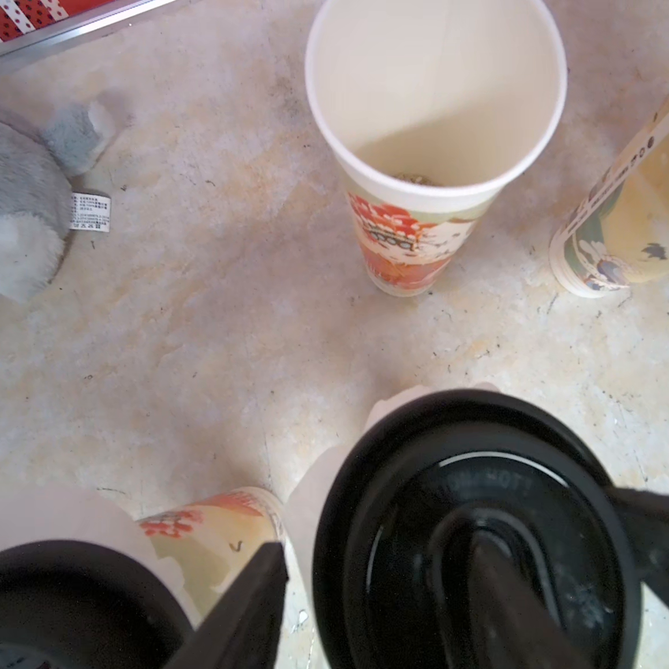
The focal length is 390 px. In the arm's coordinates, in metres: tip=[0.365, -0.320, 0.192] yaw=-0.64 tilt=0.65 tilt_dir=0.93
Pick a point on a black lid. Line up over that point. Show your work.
Black lid: at (469, 463)
Spot straight below the gripper: (373, 562)
Error right in the picture ≈ 0.024 m
Error up in the picture ≈ 0.022 m
Picture right, in the arm's axes = (cos(yaw), sin(yaw)) = (cos(-0.64), sin(-0.64)) = (0.802, -0.597)
Picture up, in the arm's axes = (-sin(yaw), cos(yaw)) = (0.597, 0.802)
Move = error right × picture right + error up × picture up = 0.024 × (0.802, -0.597) + 0.022 × (0.597, 0.802) = (0.032, 0.003) m
Goal = tip + move = (0.365, -0.320) + (0.032, 0.003) = (0.397, -0.317) m
Length of the move = √(0.032² + 0.003²) = 0.032 m
Lined up to begin with (within 0.02 m)? 0.032 ≥ 0.02, so no
